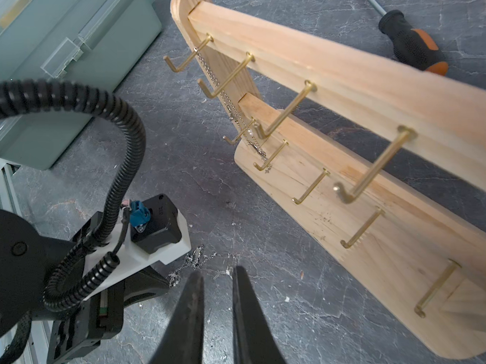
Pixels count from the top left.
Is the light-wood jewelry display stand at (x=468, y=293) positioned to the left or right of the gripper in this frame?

Right!

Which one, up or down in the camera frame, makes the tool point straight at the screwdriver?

Camera frame says up.

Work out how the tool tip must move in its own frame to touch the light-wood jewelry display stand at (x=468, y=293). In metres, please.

The gripper should go 0.180 m right, 0.072 m down and 0.052 m forward.

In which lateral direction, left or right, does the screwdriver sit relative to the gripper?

The screwdriver? right.

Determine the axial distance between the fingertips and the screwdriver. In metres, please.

0.207 m more.

